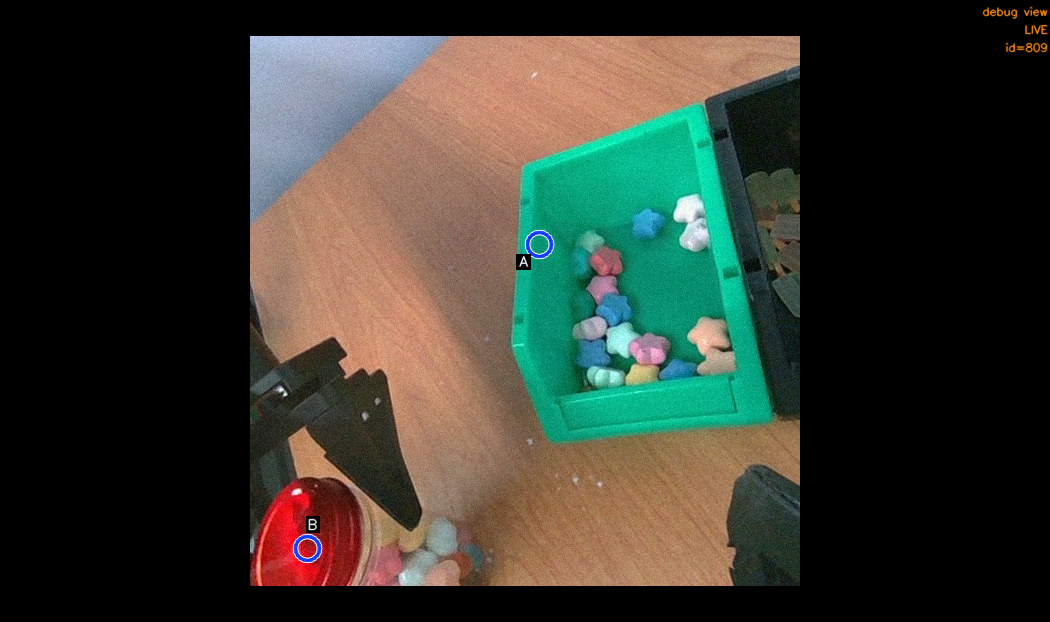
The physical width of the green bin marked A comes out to 12.0 centimeters.
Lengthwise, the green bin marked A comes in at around 18.4 centimeters.
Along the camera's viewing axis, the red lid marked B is 22.5 centimeters out.
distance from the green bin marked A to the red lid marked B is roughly 21.1 centimeters
